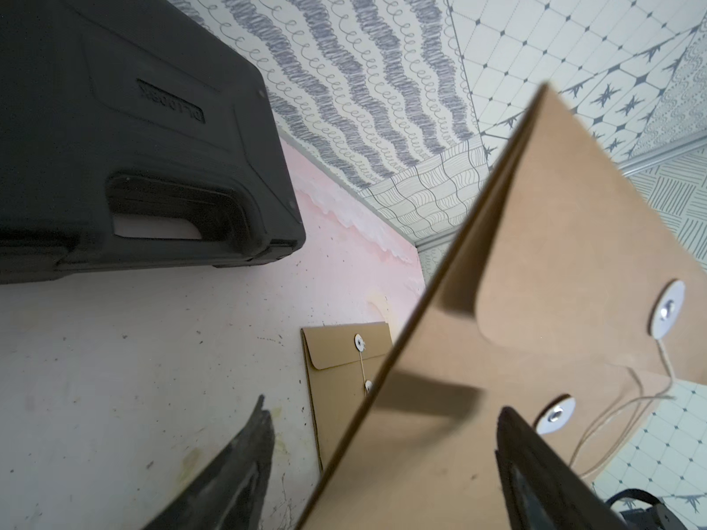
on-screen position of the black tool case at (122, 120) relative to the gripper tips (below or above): above
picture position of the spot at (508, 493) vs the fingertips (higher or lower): lower
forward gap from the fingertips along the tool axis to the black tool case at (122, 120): 4.6 inches
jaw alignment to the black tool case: 5.7 inches to the left and 3.0 inches up
